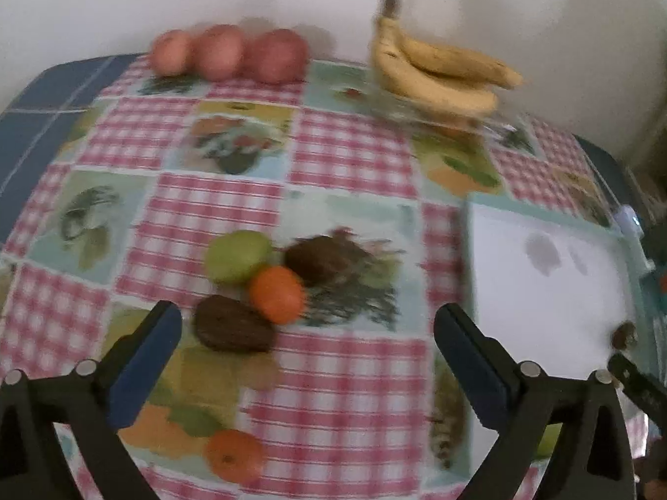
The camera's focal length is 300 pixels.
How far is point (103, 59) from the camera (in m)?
0.412
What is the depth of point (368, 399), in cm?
17.5
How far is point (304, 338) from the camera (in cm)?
19.8
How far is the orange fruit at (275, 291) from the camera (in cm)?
19.0
